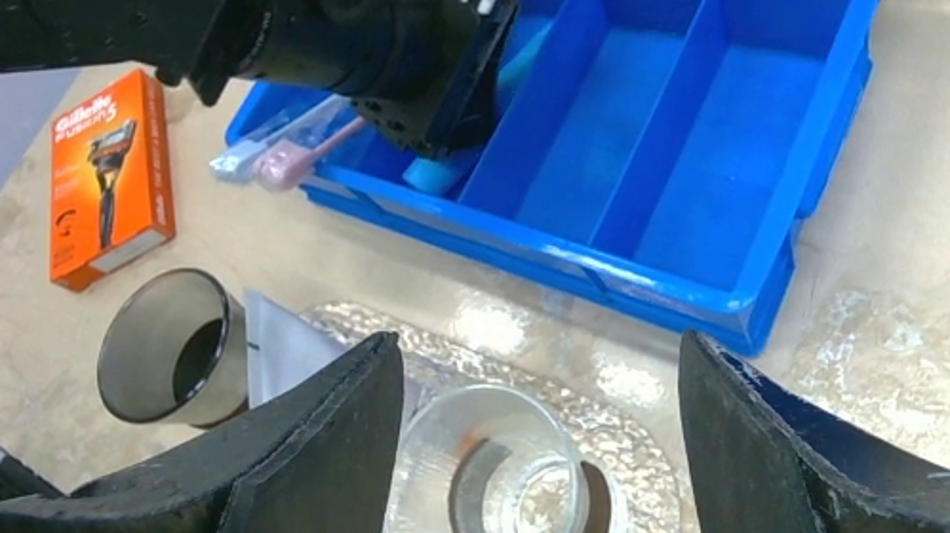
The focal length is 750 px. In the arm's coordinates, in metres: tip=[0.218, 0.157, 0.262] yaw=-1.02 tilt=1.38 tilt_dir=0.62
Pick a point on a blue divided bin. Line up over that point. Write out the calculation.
Blue divided bin: at (650, 174)
Going straight down, the gripper lands at: (728, 525)
Gap right in the image ≈ -0.016 m
Gap up in the image ≈ 0.179 m
Image right, in the arm's axes = (cos(yaw), sin(yaw)) = (cos(-1.02), sin(-1.02)) = (0.523, -0.852)
Image up, in the arm's axes = (-sin(yaw), cos(yaw)) = (0.852, 0.523)
Move = gap right × image right + gap up × image up = -0.016 × (0.523, -0.852) + 0.179 × (0.852, 0.523) = (0.144, 0.107) m
New position = tip + move = (0.218, 0.157) + (0.144, 0.107) = (0.362, 0.264) m
Length of the move = √(0.144² + 0.107²) = 0.179 m
Already lined up (within 0.02 m)? 0.179 ≥ 0.02, so no
